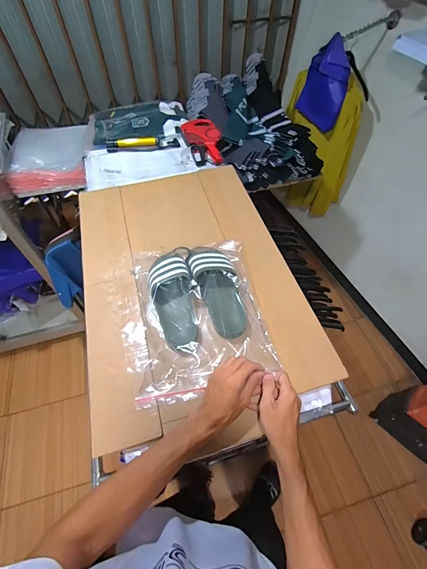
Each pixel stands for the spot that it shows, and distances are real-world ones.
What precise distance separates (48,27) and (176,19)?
70.9 cm

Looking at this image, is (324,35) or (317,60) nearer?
(317,60)

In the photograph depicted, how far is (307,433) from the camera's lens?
137.6 centimetres

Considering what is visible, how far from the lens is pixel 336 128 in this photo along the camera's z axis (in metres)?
1.39

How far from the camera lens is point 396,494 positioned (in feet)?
4.08

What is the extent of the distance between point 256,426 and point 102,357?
1.120ft

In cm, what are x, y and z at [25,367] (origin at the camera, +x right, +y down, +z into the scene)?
(-102.5, 45.0, 154.7)

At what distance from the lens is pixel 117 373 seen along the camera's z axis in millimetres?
585

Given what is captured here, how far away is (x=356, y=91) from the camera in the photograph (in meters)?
1.26

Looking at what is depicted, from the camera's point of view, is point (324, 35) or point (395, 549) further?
point (324, 35)

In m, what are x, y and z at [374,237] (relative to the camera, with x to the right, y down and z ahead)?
(0.904, -0.266, 1.594)

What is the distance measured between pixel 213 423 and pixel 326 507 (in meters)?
1.16

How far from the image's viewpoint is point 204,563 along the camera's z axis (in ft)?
1.22

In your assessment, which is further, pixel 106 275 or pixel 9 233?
pixel 9 233

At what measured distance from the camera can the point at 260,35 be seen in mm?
1803

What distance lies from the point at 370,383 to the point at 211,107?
1.60m

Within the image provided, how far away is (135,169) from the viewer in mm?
971

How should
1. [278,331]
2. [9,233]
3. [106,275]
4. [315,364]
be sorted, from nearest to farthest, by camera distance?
[315,364]
[278,331]
[106,275]
[9,233]

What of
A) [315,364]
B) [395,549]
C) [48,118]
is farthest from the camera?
[48,118]

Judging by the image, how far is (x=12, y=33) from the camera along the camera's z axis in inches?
59.79

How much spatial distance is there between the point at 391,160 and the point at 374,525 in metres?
1.66

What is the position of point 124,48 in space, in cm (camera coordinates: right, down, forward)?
(-53.3, -141.3, 169.5)

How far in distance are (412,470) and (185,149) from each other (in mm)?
1682
